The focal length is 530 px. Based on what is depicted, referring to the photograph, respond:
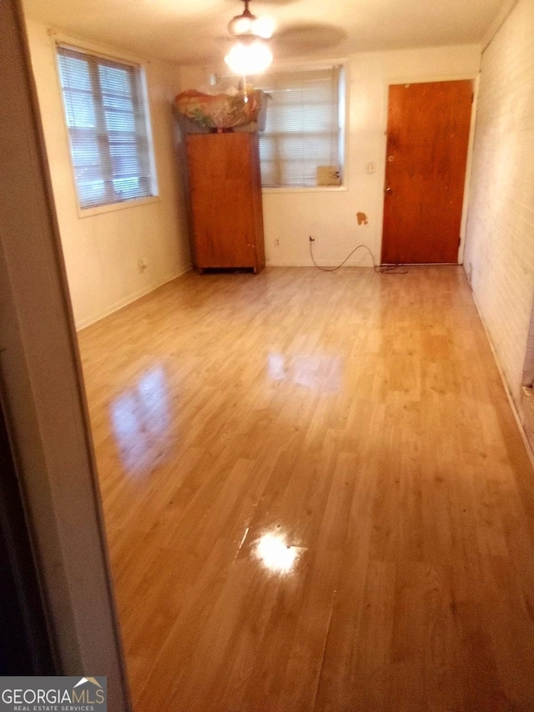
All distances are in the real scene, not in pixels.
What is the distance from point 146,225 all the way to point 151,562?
165 inches

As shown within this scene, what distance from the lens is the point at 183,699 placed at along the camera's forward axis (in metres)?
1.34

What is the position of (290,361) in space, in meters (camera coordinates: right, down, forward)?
(0.16, 0.04, 3.49)

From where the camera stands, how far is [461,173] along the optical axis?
5789 millimetres

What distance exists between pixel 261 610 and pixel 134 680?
0.40 m

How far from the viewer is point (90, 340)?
4.07m

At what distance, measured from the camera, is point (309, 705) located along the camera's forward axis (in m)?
1.32

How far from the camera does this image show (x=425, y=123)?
223 inches

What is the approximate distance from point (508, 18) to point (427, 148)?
1.89 m

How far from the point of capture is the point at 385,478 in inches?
87.0

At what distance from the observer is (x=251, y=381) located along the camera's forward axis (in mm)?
3221

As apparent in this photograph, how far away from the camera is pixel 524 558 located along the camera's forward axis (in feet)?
5.73

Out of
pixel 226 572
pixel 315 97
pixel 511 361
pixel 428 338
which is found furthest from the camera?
pixel 315 97

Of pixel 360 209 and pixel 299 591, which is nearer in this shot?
pixel 299 591

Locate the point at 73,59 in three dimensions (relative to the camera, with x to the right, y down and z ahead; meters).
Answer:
(-1.56, -2.38, 4.22)

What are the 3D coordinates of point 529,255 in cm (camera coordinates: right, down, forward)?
(131, -51, 263)

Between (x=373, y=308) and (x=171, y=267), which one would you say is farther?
(x=171, y=267)

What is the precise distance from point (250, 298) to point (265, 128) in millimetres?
2281

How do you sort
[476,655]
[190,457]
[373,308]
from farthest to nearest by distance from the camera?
[373,308], [190,457], [476,655]

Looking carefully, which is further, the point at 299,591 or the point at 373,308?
the point at 373,308

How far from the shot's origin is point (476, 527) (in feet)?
6.23

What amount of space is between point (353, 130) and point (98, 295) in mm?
3367

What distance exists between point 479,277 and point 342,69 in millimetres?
2855
